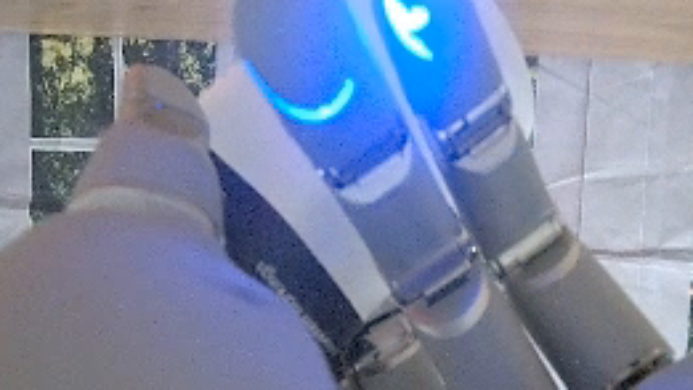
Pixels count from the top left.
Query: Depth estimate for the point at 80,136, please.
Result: 77 centimeters
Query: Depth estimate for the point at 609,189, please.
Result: 51 centimeters
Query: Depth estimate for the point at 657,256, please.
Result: 49 centimeters
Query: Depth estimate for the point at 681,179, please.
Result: 49 centimeters
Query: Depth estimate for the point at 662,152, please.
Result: 50 centimeters
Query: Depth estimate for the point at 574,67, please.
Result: 54 centimeters
